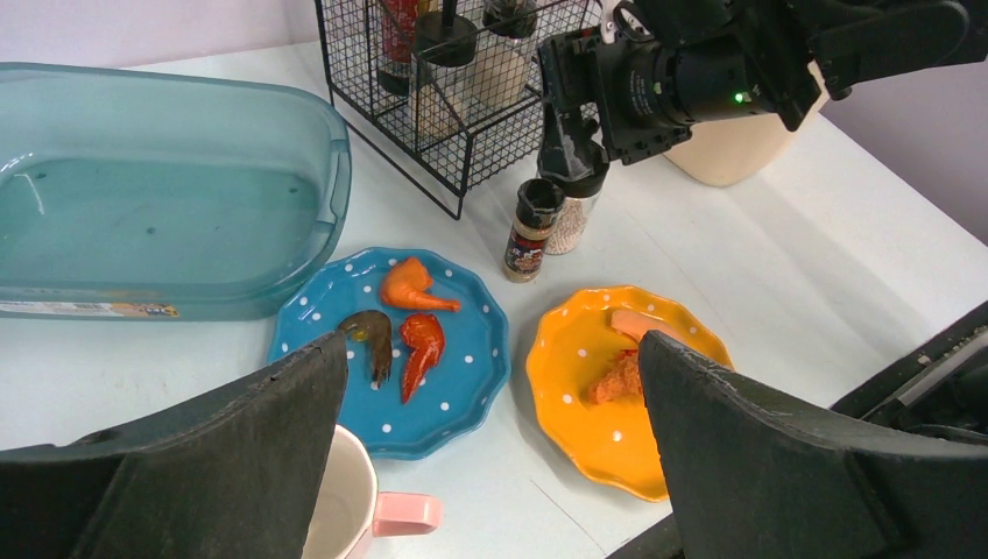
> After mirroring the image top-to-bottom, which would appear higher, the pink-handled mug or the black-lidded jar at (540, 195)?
the pink-handled mug
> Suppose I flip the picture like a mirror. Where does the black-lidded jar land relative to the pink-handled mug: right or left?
left
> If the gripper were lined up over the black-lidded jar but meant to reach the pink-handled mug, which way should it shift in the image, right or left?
left
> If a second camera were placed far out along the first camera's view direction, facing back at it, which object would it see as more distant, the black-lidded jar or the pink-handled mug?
the pink-handled mug
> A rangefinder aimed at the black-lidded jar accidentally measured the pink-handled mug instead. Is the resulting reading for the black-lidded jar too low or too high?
too low
